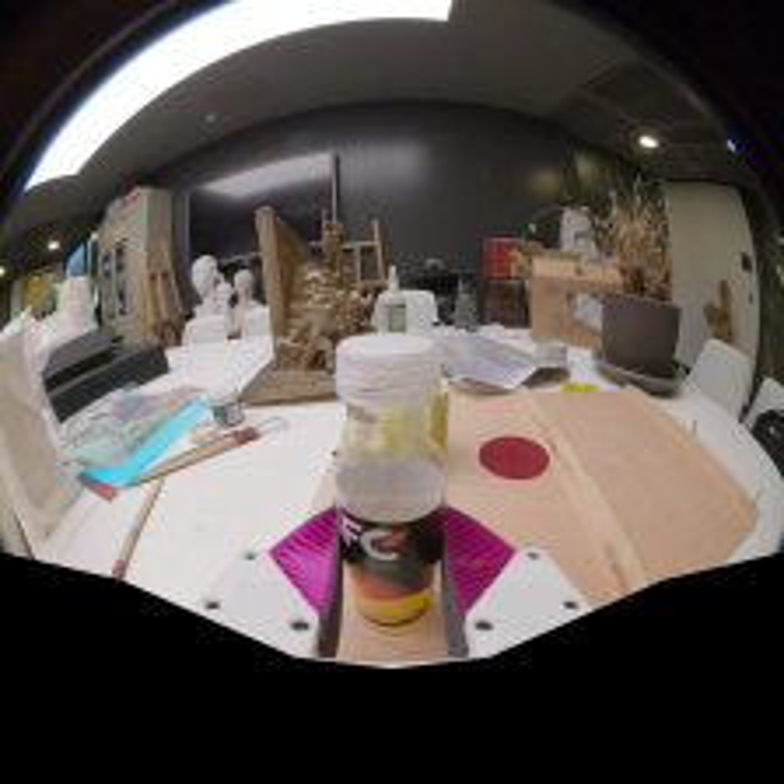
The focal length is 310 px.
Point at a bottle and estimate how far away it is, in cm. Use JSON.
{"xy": [390, 477], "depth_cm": 9.7}
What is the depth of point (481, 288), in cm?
200.3
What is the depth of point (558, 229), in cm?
213.5
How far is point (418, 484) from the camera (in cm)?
9.9
